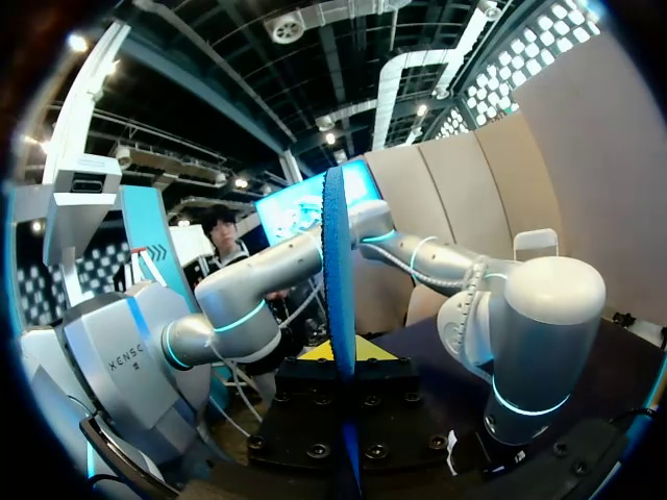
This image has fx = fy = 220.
**Question:** Tell me the distance between the camera and the spot at pixel (444, 100). Measure in centimetres. Roughly is fine. Write numbers in words.
**Answer:** Four hundred seventy-five centimetres

**Question:** What's the distance to the spot at pixel (300, 106) from the camera position in centimetres? Roughly is fine. Write numbers in words.
**Answer:** Four hundred forty-six centimetres

**Question:** Straight-line distance, the spot at pixel (459, 159) to the spot at pixel (327, 152) in centimetres? Roughly is fine. Write numbers in words.
**Answer:** Five hundred fifty-nine centimetres

**Question:** What depth does the camera see the spot at pixel (238, 82) at in centimetres? Roughly is fine. Write numbers in words.
**Answer:** Two hundred eighty-six centimetres

**Question:** Has the spot at pixel (305, 215) got more than 360 centimetres of space between it and the camera?
**Answer:** No

**Question:** Distance of the spot at pixel (305, 215) relative to the spot at pixel (444, 100) in centimetres? Roughly is fine. Write numbers in words.
**Answer:** Five hundred ninety-nine centimetres

**Question:** What's the depth to the spot at pixel (327, 152) in centimetres? Roughly is fine. Write numbers in words.
**Answer:** Six hundred seventy-one centimetres

**Question:** Not the pixel distance, the real one: how far is the spot at pixel (175, 214) from the spot at pixel (238, 82) in centimetres? Roughly is fine. Write numbers in words.
**Answer:** Four hundred one centimetres

